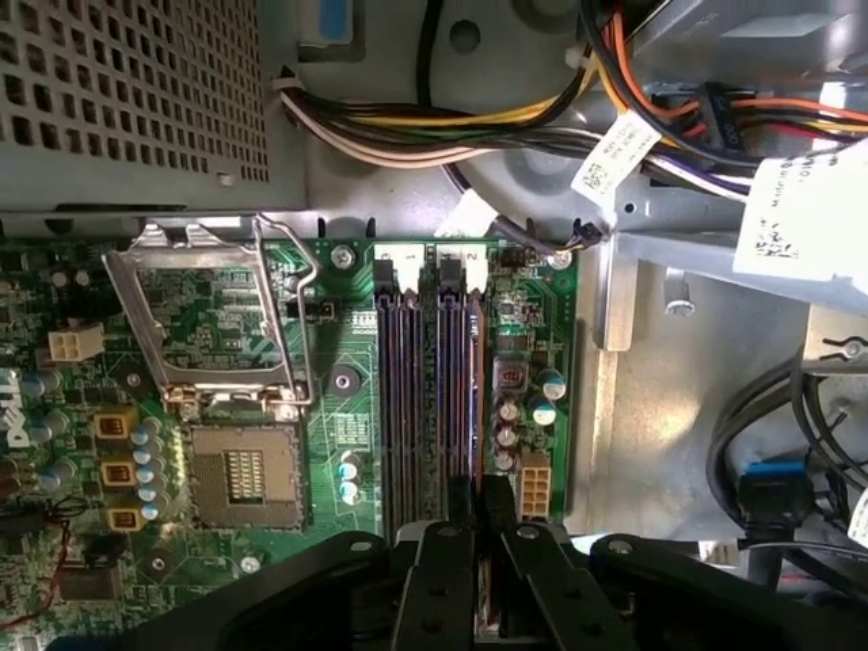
Between the claim that the ram seen at (476, 393) is further left than the open processor socket seen at (244, 476) and the claim that the open processor socket seen at (244, 476) is further left than the ram seen at (476, 393), which is correct, the second claim or the first claim?
=> the second claim
Where should a robot be, right or left of the open processor socket seen at (244, 476), to pull it away from the side edge of the picture it's nearest?
=> right
